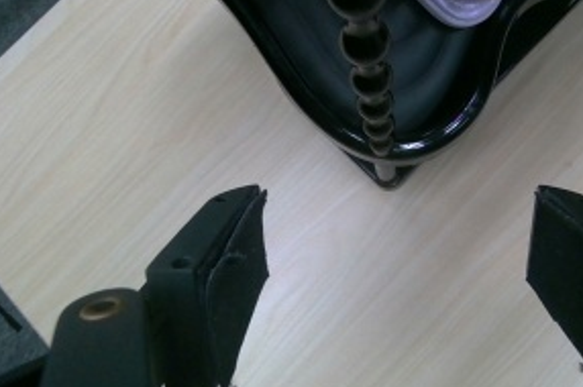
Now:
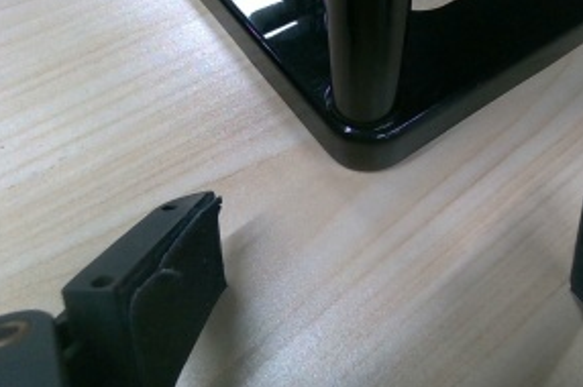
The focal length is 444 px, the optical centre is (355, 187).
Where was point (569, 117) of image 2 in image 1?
[455, 156]
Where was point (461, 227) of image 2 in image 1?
[421, 204]
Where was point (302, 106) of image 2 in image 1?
[366, 174]
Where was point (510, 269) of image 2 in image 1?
[436, 215]
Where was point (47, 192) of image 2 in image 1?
[293, 214]
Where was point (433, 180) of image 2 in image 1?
[411, 189]
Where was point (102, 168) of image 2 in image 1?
[306, 203]
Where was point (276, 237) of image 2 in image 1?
[367, 216]
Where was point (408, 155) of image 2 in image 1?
[402, 182]
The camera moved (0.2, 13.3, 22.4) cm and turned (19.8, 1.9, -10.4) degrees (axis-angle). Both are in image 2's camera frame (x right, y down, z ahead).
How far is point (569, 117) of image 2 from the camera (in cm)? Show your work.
Match in image 1: (455, 156)
Lens distortion: small
Corrected for the turn = (455, 156) rotated by (-19.8, -1.9, 10.4) degrees = (433, 330)
Parallax in y = 330 - 117 = 213 px
Pixels from centre = 330 - 187 = 143 px
Depth = (focal length * move down - pixels from centre * move ahead) / parallax = (444 * 13.3 - 143 * 22.4) / 213 = (5905.2 - 3203.2) / 213 = 2702 / 213 = 12.7 cm
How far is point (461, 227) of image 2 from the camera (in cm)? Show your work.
Match in image 1: (421, 204)
Lens distortion: small
Corrected for the turn = (421, 204) rotated by (-19.8, -1.9, 10.4) degrees = (392, 377)
Parallax in y = 377 - 227 = 150 px
Pixels from centre = 377 - 187 = 190 px
Depth = (focal length * move down - pixels from centre * move ahead) / parallax = (444 * 13.3 - 190 * 22.4) / 150 = (5905.2 - 4256) / 150 = 1649.2 / 150 = 11.0 cm
